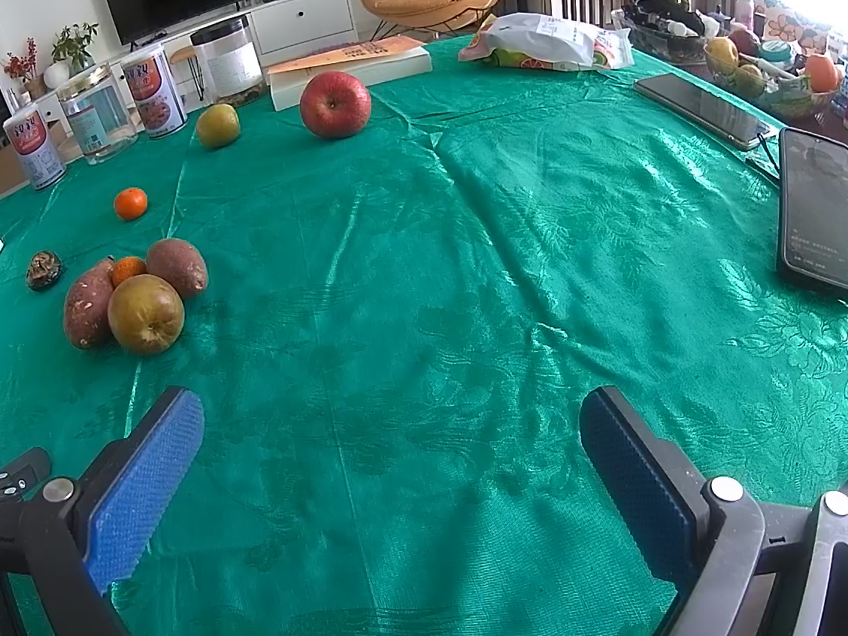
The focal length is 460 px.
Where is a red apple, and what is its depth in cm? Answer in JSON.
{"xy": [334, 106], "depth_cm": 41.4}
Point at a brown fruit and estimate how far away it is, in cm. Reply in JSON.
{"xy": [146, 313], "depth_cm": 24.1}
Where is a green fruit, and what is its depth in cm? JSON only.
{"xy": [216, 129], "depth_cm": 47.1}
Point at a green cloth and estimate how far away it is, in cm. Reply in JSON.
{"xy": [392, 526], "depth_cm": 16.6}
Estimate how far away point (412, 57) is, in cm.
54.6
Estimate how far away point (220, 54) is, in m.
0.550
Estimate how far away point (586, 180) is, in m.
0.322
